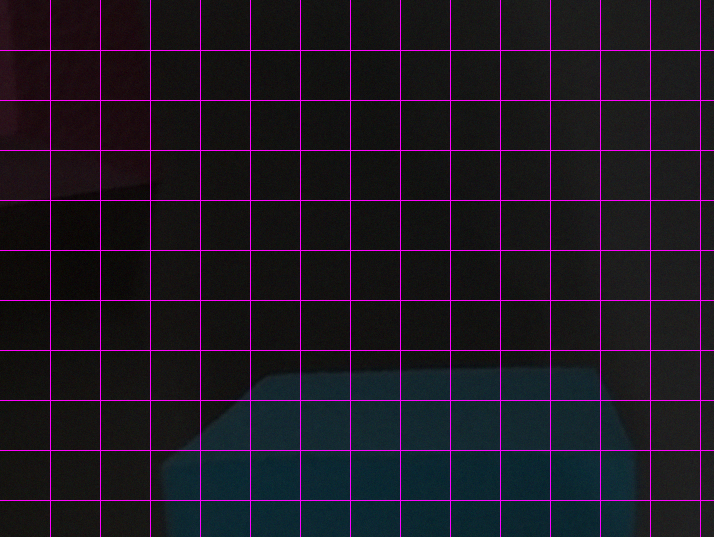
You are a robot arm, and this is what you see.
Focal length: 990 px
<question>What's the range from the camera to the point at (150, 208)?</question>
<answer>9.2 in</answer>
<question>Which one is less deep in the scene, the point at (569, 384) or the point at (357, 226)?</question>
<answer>the point at (569, 384)</answer>
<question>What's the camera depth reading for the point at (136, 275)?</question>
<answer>9.2 in</answer>
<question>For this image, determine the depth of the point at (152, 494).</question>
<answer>9.0 in</answer>
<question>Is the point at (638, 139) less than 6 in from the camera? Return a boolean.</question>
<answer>false</answer>
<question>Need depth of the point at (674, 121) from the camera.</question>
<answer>8.2 in</answer>
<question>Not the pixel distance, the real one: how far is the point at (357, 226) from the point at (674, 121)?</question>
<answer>2.9 in</answer>
